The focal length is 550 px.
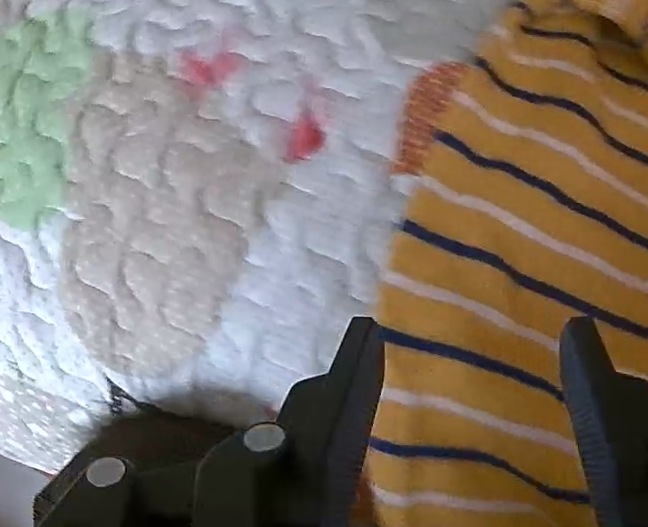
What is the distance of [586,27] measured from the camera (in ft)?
0.754

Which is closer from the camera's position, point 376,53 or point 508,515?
point 508,515

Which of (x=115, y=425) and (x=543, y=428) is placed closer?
(x=543, y=428)

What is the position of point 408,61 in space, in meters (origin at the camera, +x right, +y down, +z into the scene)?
(0.037, -0.093, 0.239)

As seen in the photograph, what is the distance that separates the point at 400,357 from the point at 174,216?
10.6cm

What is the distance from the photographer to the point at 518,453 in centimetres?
19.6

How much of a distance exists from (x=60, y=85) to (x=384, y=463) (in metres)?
0.211

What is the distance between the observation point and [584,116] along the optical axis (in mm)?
222

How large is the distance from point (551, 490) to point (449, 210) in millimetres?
122

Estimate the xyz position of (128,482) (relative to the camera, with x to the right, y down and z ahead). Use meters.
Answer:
(-0.032, 0.034, 0.078)

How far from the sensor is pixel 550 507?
19.3 centimetres

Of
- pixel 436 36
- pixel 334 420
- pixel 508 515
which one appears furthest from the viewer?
pixel 436 36

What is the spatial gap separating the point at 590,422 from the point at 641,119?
0.204 m

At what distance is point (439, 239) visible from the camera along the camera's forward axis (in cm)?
21.3

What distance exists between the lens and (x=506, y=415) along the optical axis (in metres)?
0.197

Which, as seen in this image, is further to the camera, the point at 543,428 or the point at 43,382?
the point at 43,382

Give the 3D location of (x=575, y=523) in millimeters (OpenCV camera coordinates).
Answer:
(94, 111, 190)

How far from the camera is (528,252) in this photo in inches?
8.33

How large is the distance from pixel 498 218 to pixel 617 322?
69 mm

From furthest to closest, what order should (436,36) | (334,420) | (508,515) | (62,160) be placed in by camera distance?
(436,36) → (62,160) → (508,515) → (334,420)

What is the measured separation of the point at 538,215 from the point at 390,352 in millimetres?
84

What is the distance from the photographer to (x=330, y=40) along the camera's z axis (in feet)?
0.789

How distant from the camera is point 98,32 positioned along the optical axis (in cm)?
23.0
